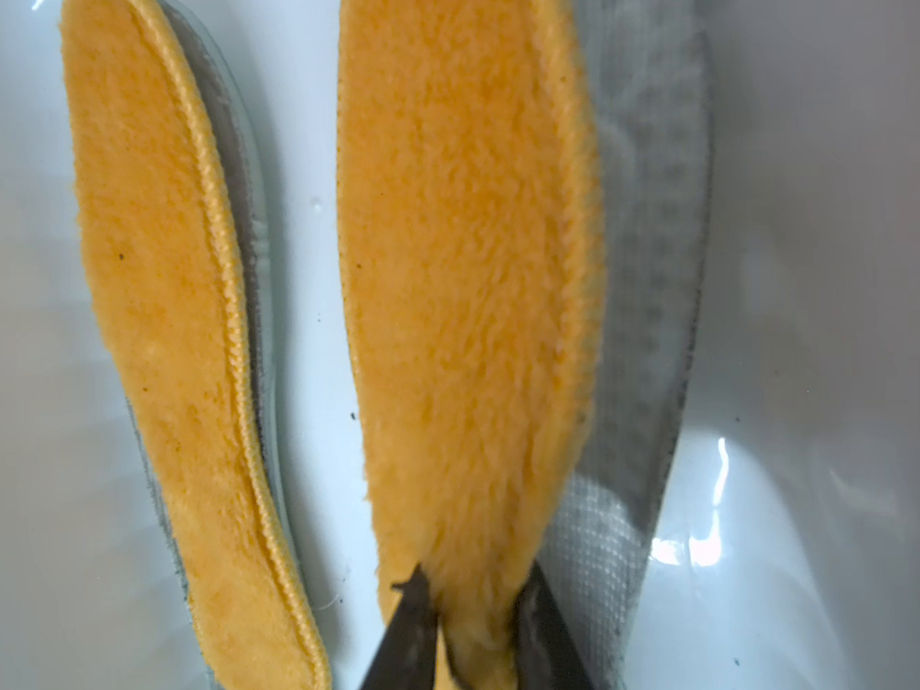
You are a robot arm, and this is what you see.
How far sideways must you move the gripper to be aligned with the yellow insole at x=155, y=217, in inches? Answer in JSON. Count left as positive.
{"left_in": 4}
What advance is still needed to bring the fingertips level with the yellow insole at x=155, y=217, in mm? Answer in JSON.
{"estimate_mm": 71}
